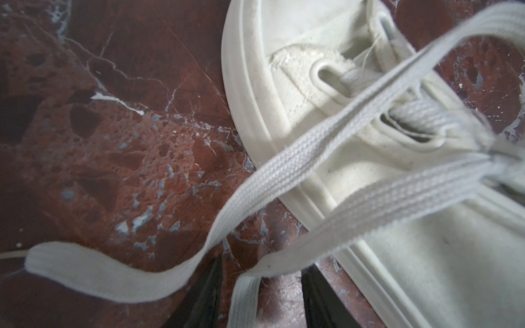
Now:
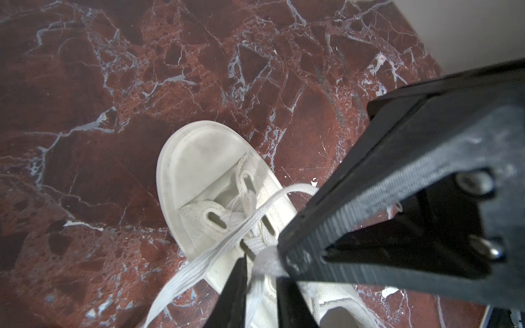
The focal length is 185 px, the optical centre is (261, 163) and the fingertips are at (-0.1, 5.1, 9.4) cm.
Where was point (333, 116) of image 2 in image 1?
[449, 23]
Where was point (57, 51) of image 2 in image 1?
out of view
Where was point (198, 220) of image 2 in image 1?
[303, 80]
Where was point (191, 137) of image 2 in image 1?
out of view
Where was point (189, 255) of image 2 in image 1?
[281, 140]
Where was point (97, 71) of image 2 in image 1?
out of view
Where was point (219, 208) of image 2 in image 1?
[342, 61]
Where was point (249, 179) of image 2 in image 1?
[388, 27]
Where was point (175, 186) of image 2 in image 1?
[265, 16]
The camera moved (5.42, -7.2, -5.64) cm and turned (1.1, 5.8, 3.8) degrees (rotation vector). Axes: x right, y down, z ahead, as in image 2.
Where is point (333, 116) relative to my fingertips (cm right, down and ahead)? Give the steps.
Match in image 1: (449, 23)
Lens distortion: small
Corrected for the turn = (449, 23) rotated by (-1.1, -5.8, -3.8) degrees = (404, 30)
Parallax in y = 30 - 116 = -86 px
Pixels from centre = 30 - 163 = -133 px
Depth = (focal length * move down - pixels from centre * move ahead) / parallax = (185 * (-7.2) - (-133) * (-5.64)) / (-86) = (-1332 - 750.12) / (-86) = -2082.12 / (-86) = 24.2 cm
Right of the camera: about 9.4 cm
Down from the camera: about -5.8 cm
From the fingertips = (right, down, depth) - fingertips = (9.4, -5.8, 24.2) - (-0.1, 5.1, 9.4) = (9.5, -10.9, 14.8) cm
Would the fingertips close on that exact spot? no
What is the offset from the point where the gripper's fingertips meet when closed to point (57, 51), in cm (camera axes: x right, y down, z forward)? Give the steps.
Match in image 1: out of view, so can't triangulate
Estimated depth: about 16.6 cm
Right of the camera: about -18.4 cm
Down from the camera: about -9.5 cm
From the fingertips = (right, down, depth) - fingertips = (-18.4, -9.5, 16.6) - (-0.1, 5.1, 9.4) = (-18.3, -14.6, 7.2) cm
Would the fingertips close on that exact spot? no
